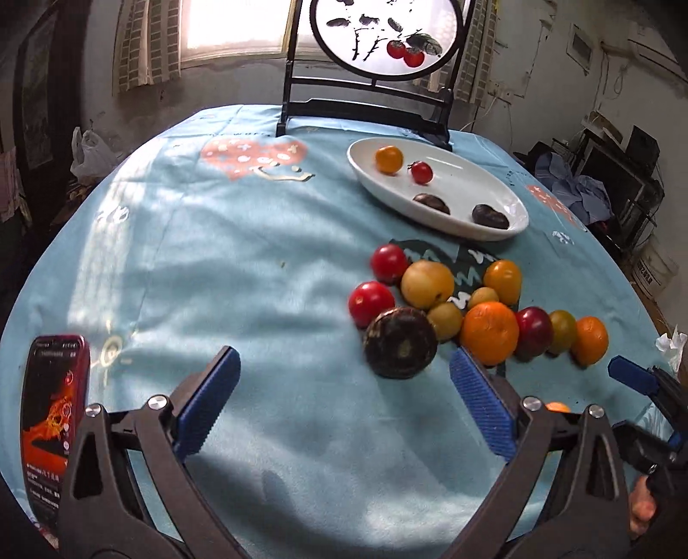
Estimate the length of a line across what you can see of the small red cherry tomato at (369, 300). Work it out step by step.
True span ≈ 2.9 cm
Endpoints: (351, 315), (387, 288)
Apparent span = √((387 − 351)² + (315 − 288)²) = 45 px
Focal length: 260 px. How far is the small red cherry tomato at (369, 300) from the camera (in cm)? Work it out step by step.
Depth = focal length × true span / apparent span = 260 × 2.9 / 45 = 16.8 cm
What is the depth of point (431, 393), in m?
0.145
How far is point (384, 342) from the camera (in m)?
0.142
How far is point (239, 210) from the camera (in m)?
0.239
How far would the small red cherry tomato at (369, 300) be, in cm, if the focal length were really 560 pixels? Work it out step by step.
Depth = focal length × true span / apparent span = 560 × 2.9 / 45 = 36.1 cm
